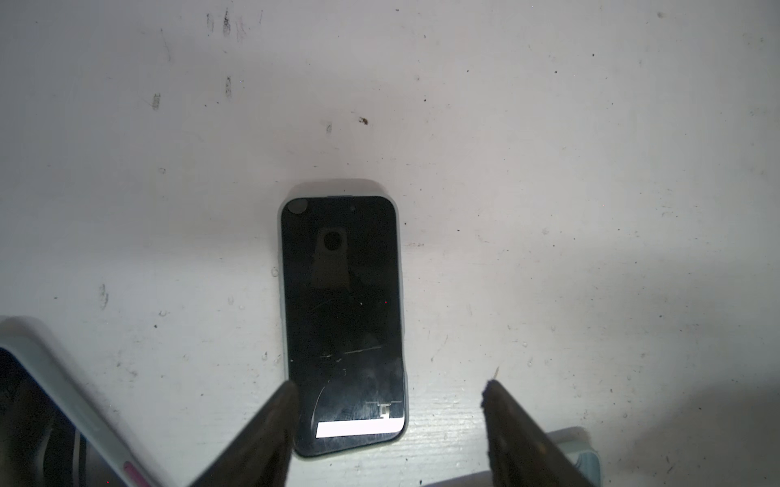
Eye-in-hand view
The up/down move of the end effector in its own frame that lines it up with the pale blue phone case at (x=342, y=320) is 3.0 centimeters down.
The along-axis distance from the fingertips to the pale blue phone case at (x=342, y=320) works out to 6.8 centimeters.
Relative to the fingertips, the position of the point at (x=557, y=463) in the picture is lower.
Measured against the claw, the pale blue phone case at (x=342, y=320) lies left.
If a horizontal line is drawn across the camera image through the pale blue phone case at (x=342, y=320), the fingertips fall below it.
